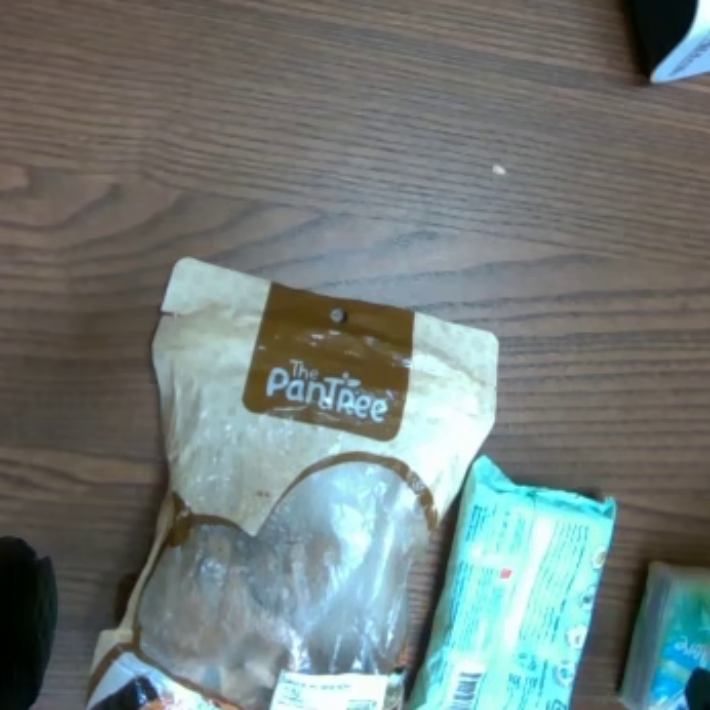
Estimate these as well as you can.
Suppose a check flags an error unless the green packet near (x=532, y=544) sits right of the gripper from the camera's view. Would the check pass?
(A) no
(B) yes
B

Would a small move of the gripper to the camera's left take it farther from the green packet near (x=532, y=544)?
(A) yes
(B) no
A

